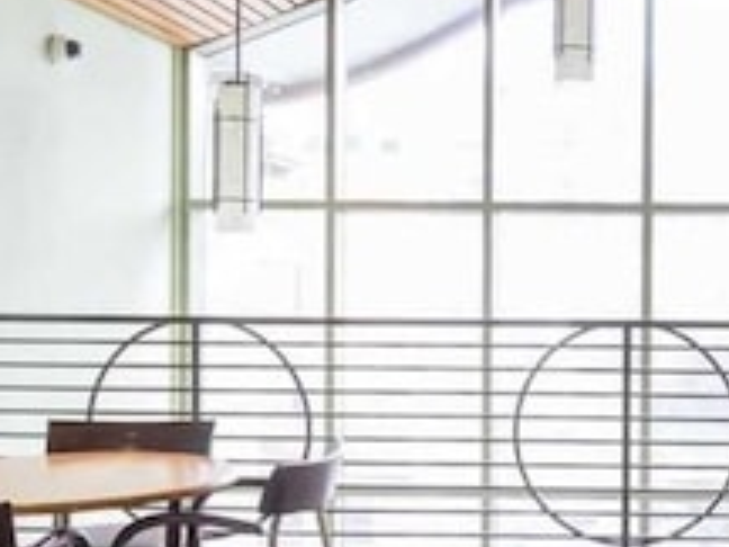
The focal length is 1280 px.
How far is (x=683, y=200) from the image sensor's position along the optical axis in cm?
740

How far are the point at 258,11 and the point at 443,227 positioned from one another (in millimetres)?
1599

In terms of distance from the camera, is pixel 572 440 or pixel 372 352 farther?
pixel 372 352

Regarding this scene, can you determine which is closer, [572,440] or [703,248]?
[572,440]

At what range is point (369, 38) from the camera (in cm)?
791

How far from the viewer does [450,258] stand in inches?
305

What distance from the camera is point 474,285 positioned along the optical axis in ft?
25.2

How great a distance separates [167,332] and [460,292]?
5.60 ft

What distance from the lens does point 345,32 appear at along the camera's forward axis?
7956 mm

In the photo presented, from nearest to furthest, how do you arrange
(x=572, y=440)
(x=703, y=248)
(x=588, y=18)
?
(x=588, y=18), (x=572, y=440), (x=703, y=248)

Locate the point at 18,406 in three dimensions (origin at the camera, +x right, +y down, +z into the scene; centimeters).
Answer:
(-165, 67, 678)

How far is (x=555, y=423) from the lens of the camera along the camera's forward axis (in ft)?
23.8

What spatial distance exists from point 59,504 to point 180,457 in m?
0.73

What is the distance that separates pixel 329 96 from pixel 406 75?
476 mm

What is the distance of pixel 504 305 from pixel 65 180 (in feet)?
8.07

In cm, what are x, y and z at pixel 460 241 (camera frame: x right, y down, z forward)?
(58, -19, 773)

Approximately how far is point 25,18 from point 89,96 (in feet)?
2.17

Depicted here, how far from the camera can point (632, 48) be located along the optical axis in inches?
295

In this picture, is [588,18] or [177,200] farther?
[177,200]

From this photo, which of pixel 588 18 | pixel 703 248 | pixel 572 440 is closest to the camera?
pixel 588 18

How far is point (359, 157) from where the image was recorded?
7.90 m

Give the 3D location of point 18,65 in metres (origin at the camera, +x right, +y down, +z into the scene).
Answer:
(-1.53, -0.93, 6.48)

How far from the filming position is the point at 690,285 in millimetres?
7404
